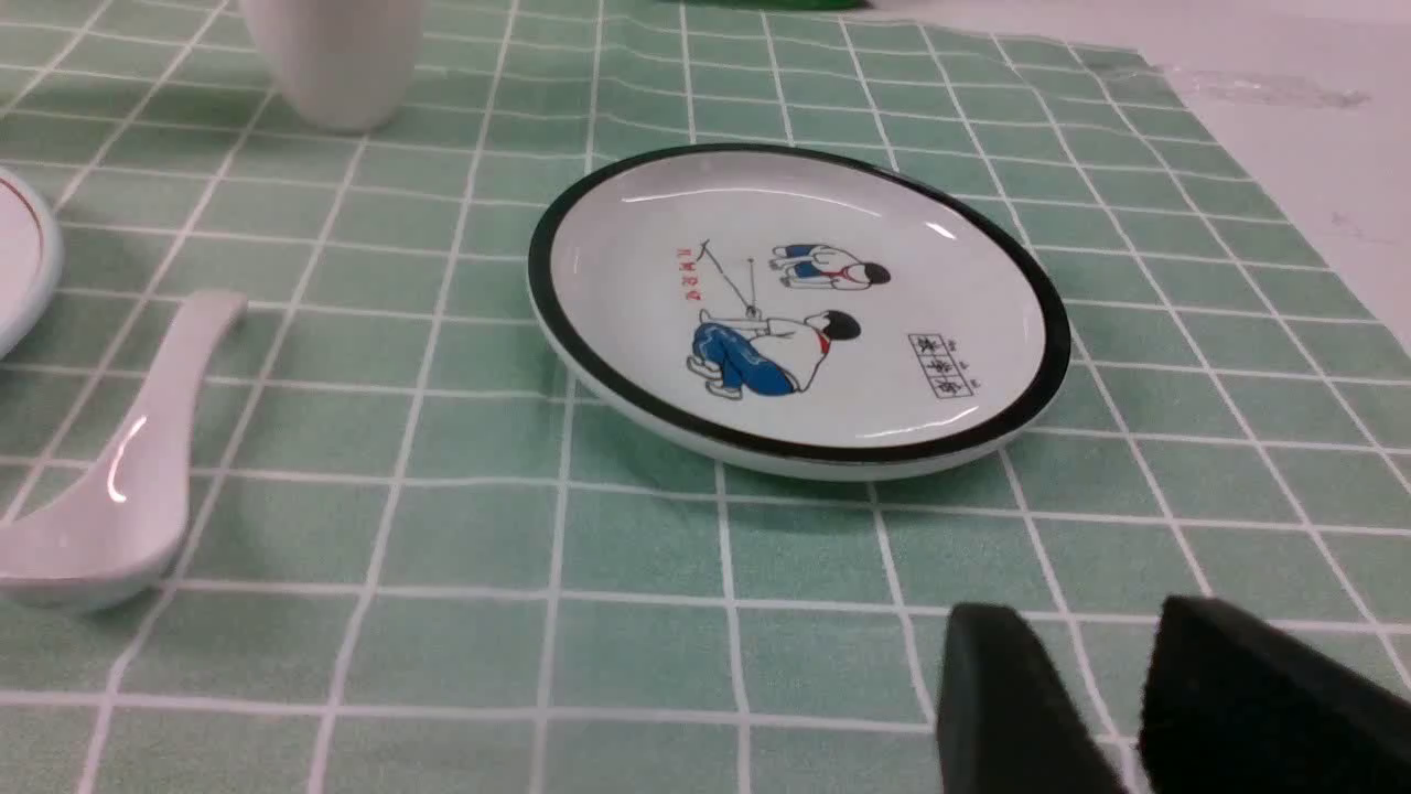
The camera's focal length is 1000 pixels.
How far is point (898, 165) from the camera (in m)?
0.479
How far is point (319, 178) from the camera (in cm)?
41.0
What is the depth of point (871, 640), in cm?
27.6
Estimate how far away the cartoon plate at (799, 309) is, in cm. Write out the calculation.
Physical span ≈ 19.0 cm
Edge pixels: (527, 264), (1068, 362)
Span in the image = √((1068 - 527)² + (362 - 264)²) = 550 px
Depth = focal length · physical span / span in the image = 1000 · 19.0 / 550 = 34.5 cm
